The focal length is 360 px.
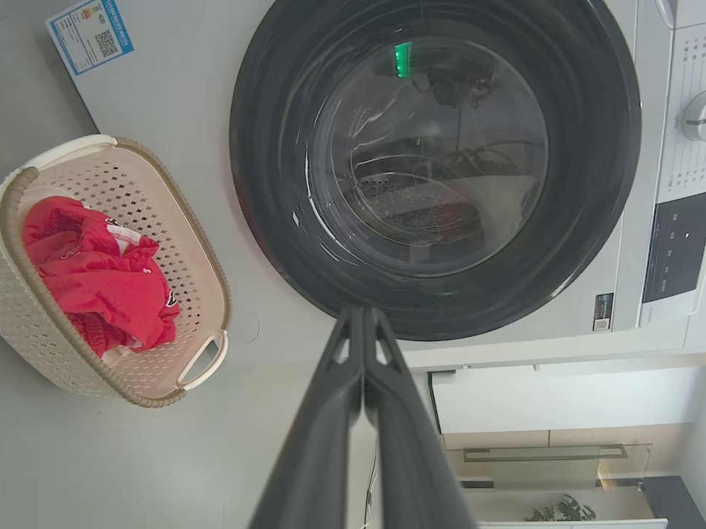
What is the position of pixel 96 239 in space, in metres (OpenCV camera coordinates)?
(-0.277, -0.026, 0.395)

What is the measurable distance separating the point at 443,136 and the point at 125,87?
16.35 inches

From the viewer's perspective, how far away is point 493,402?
3.16 meters

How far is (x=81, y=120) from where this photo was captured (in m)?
0.50

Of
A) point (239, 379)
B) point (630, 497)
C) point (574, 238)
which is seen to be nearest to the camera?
point (574, 238)

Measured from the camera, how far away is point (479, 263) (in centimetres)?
47.7

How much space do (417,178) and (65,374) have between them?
1.479ft

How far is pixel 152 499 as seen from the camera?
520mm

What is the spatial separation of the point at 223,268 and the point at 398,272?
272 millimetres

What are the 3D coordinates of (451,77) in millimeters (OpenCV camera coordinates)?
(120, -224, 422)

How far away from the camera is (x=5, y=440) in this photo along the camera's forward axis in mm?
366

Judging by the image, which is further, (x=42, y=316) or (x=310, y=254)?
(x=310, y=254)

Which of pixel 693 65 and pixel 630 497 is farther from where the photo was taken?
pixel 630 497

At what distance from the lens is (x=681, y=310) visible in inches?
16.42

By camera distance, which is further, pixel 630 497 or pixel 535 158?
pixel 630 497

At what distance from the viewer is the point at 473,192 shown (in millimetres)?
479

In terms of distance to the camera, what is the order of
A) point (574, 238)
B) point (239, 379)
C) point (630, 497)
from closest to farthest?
1. point (574, 238)
2. point (239, 379)
3. point (630, 497)

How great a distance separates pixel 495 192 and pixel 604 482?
410.2cm

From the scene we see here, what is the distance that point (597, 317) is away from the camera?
460mm

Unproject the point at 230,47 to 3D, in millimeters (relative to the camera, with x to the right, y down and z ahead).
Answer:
(-141, -251, 412)

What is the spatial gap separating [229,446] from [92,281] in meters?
0.51

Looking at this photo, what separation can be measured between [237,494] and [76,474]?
14.03 inches

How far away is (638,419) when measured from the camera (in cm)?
283.9
